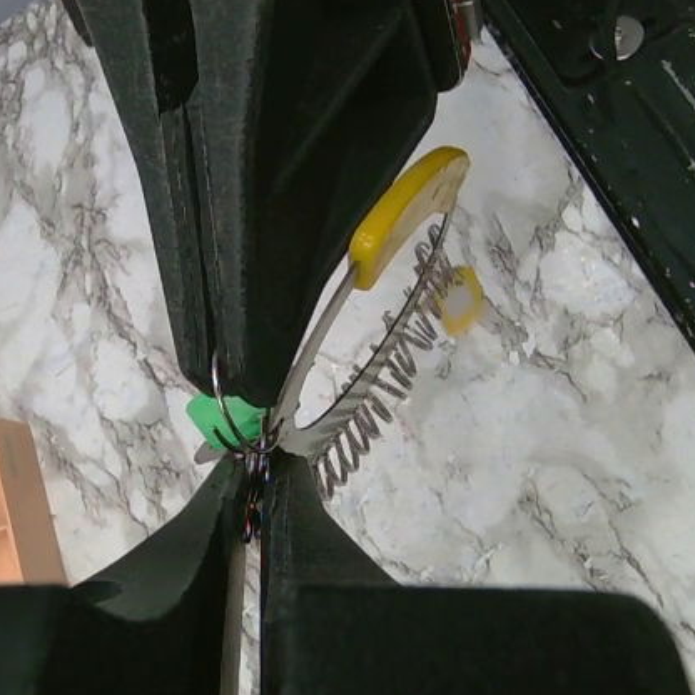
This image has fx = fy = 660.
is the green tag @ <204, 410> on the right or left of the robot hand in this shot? left
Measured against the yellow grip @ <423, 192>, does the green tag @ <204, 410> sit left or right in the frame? left
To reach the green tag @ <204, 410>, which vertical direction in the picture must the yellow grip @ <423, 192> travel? down
